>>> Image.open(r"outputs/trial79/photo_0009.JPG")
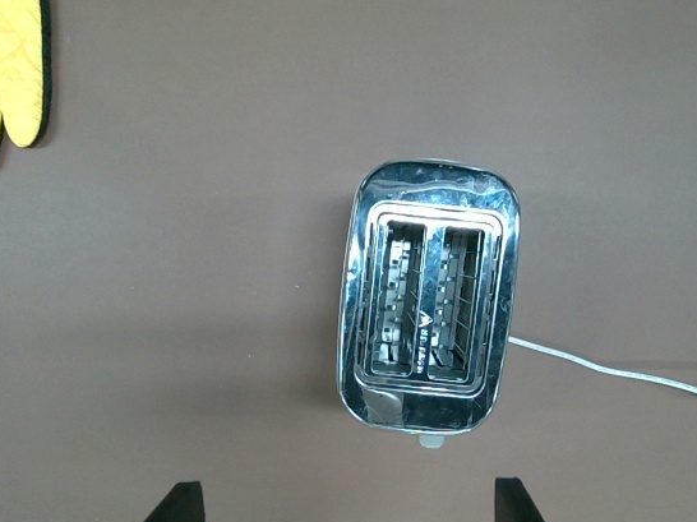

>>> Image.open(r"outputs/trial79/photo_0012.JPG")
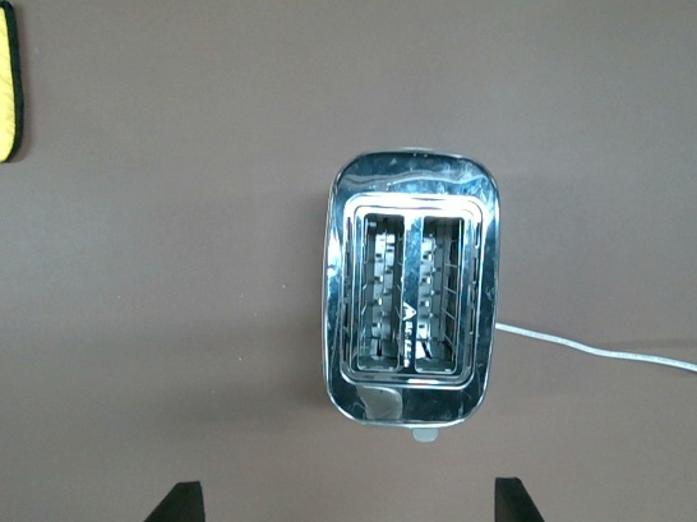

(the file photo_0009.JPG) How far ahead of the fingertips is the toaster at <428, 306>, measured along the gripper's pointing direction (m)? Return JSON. {"result_m": 0.294}
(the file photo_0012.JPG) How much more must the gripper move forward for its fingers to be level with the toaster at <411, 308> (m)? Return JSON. {"result_m": 0.287}
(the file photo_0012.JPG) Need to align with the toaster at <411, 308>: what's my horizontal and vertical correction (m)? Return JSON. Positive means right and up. {"right_m": 0.040, "up_m": 0.027}
